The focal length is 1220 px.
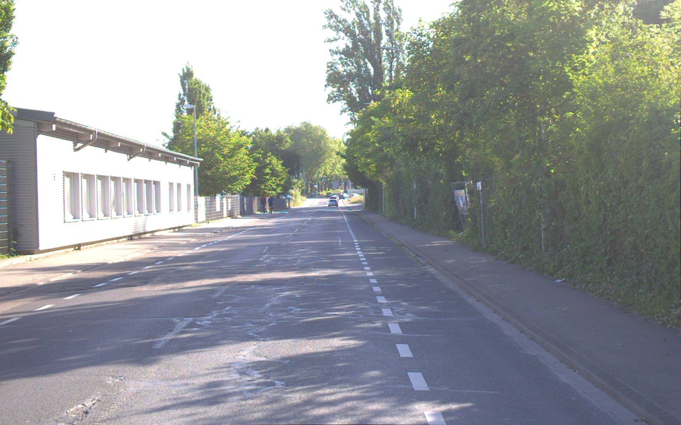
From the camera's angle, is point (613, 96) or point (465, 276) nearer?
point (613, 96)

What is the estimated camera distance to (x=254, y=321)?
14488 mm

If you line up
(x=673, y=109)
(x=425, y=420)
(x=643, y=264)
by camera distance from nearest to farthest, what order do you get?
(x=425, y=420) → (x=673, y=109) → (x=643, y=264)

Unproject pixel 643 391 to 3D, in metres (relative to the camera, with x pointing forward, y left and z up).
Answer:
(9.31, -2.34, -1.40)

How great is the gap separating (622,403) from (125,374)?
4.04 meters

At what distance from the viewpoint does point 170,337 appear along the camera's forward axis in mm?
12750

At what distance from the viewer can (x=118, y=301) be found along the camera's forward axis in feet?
57.8

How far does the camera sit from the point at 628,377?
392 inches

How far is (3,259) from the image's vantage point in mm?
28563

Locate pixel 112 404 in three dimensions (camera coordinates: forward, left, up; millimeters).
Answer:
(8781, 1630, -1414)

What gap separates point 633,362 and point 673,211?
4.03 meters

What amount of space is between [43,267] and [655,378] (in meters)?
19.9

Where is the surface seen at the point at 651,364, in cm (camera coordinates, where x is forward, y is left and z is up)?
(1064, -274, -136)

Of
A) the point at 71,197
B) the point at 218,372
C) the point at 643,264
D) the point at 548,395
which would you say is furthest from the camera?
the point at 71,197

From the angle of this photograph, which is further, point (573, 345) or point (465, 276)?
point (465, 276)

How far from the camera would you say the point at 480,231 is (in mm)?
36766

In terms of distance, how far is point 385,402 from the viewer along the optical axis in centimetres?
884

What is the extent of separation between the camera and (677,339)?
1225 cm

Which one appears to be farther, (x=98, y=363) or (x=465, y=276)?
(x=465, y=276)

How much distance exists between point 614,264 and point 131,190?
29466 millimetres

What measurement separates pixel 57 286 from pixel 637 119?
36.1 ft

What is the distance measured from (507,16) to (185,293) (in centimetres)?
769

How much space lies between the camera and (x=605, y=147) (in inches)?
685
